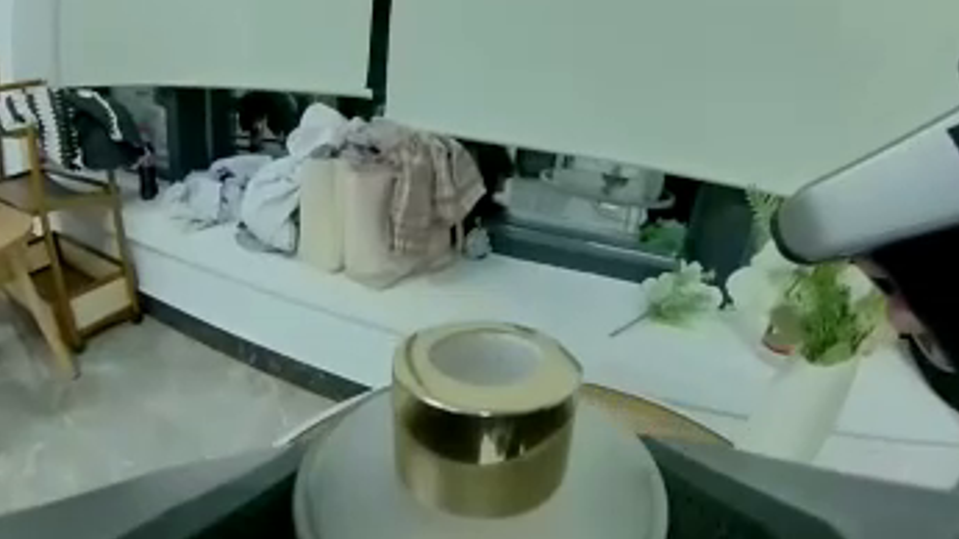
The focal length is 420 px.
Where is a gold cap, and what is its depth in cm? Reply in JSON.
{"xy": [468, 420], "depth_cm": 7.1}
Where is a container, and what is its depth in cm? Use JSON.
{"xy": [479, 518], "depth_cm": 7.7}
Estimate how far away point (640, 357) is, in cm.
74.2
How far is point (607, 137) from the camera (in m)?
0.842
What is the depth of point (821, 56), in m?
0.654
